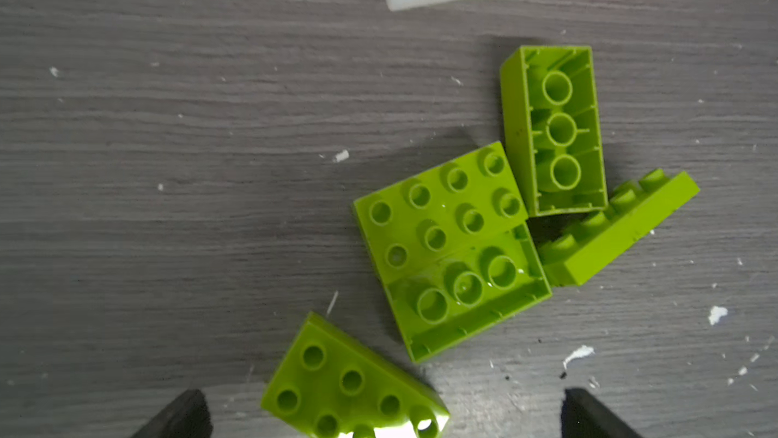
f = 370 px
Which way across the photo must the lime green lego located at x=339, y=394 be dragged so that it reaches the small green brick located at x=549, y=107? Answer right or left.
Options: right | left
right
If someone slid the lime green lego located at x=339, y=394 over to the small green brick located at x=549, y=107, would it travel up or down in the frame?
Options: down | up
up
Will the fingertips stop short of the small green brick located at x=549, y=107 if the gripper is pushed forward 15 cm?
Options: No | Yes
No
